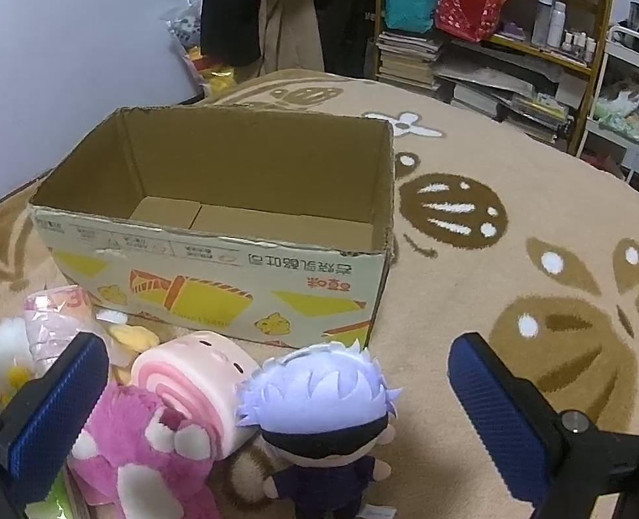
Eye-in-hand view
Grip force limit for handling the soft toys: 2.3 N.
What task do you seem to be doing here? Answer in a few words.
Putting plush toys into a box
How far is the pink roll-cake plush at 196,381 from me, looking through this camera?
Looks like 20.6 cm.
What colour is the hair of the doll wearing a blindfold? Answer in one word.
Lavender
Compute the depth of the blanket at 607,309 in camera coordinates.
Close to 31.0 cm.
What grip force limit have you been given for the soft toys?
The grip force limit is 2.3 N.
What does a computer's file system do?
It organises how files are stored, named and found on a storage device.
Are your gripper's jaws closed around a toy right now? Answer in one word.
No
